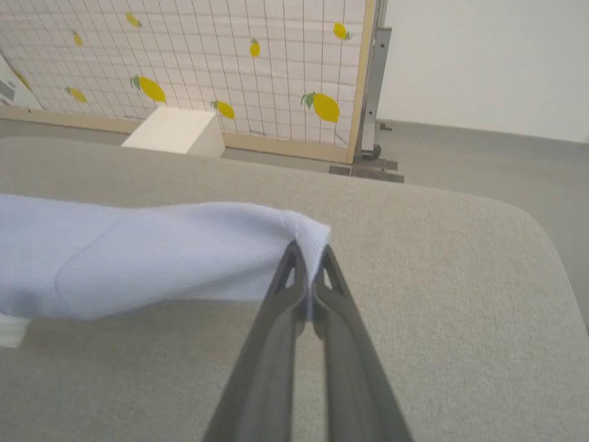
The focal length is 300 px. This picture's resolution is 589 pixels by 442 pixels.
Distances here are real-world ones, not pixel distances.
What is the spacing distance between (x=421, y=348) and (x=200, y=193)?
368mm

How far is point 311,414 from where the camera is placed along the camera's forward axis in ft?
0.925

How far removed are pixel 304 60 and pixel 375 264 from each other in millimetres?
665

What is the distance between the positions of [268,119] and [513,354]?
0.892m

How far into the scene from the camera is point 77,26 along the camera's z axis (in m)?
0.892

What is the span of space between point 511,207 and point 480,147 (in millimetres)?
744

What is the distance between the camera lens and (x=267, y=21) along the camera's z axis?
30.25 inches

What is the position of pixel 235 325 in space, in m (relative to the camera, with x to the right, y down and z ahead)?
(-0.064, 0.116, 0.336)

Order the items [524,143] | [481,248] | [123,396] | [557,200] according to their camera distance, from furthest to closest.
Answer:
[524,143]
[557,200]
[481,248]
[123,396]

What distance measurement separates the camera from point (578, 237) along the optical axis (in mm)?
840

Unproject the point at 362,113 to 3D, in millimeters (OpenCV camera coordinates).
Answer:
(242, -379, 1059)

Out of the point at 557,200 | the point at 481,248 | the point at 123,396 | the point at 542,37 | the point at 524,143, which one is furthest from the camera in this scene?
the point at 524,143

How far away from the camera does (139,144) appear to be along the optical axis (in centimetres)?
92.7

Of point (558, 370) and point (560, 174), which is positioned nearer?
point (558, 370)

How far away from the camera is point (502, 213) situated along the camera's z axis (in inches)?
17.91

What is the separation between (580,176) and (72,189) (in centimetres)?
141.6

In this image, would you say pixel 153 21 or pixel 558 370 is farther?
pixel 153 21

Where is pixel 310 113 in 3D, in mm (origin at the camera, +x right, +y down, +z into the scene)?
(50, -335, 947)

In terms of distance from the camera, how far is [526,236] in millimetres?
425

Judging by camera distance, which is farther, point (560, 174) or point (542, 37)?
point (560, 174)

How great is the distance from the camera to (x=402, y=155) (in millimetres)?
1079

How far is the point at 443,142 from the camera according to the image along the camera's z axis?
110.9 centimetres

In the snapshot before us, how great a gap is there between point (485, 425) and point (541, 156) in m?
1.122
